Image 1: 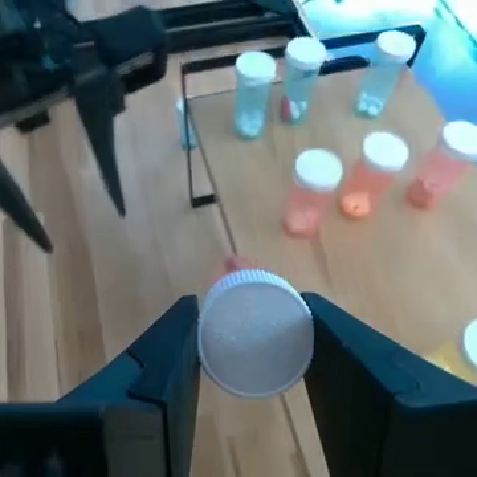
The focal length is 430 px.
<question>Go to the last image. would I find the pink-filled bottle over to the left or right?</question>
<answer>right</answer>
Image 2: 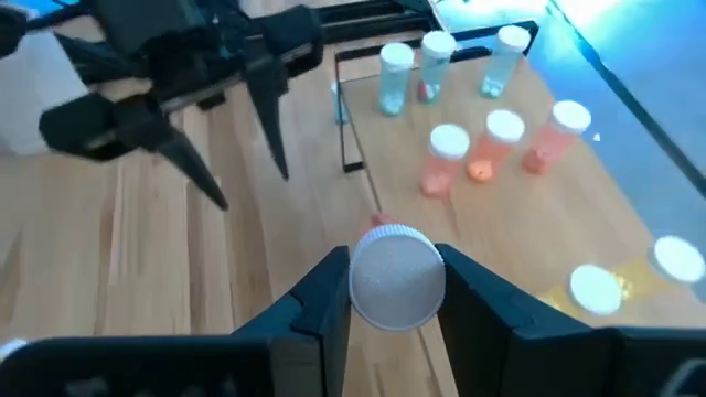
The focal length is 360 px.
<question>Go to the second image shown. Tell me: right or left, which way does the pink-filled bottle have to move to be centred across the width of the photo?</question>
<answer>left</answer>
